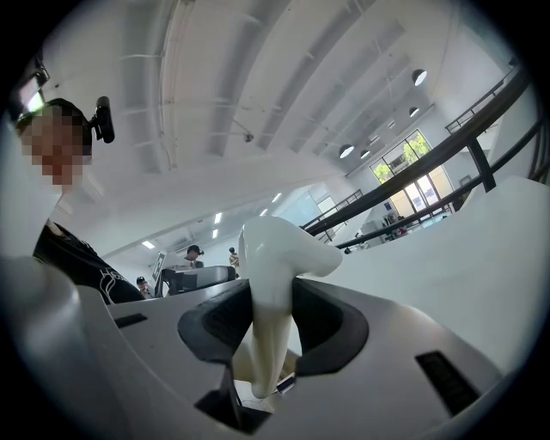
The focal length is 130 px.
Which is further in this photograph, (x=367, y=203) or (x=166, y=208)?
(x=166, y=208)

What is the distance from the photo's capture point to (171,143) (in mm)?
2015

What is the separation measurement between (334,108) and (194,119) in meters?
4.602

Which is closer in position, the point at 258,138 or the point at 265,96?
the point at 265,96

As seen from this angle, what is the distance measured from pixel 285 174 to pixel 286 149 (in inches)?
54.50

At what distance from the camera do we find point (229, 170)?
11.642 feet

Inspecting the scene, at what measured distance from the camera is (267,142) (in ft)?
13.701

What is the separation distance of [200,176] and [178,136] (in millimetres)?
1137

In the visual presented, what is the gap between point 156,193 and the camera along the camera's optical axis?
235.6cm

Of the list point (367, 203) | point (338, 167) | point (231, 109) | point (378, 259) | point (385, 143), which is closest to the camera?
point (378, 259)

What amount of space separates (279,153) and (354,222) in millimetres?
4496

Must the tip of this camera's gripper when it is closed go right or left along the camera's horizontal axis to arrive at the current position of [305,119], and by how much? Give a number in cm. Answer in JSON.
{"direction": "right", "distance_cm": 109.1}

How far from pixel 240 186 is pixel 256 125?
192.4cm

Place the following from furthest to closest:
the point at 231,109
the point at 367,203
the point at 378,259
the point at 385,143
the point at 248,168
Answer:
the point at 385,143, the point at 248,168, the point at 231,109, the point at 367,203, the point at 378,259

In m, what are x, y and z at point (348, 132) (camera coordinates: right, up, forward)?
(3.612, 4.183, 5.214)

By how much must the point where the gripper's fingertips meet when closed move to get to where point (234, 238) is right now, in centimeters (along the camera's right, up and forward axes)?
(-245.9, -119.9, 751.5)

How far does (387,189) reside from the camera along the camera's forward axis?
0.617 m

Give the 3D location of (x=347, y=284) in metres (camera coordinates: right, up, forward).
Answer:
(0.340, -0.310, 0.523)

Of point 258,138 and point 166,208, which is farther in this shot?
point 258,138

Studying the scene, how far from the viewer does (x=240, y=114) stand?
274.4cm

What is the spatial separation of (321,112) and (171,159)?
16.501ft

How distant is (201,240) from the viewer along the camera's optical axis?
22.717 feet

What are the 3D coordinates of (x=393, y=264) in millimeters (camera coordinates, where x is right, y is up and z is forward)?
(500, -197, 420)

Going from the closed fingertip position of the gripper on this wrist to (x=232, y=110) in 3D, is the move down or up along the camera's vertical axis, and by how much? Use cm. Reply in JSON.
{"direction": "up", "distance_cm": 244.6}

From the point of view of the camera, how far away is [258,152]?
4.282 metres

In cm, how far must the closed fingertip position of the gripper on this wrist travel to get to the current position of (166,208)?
336.1

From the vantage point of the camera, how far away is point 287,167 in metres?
4.839
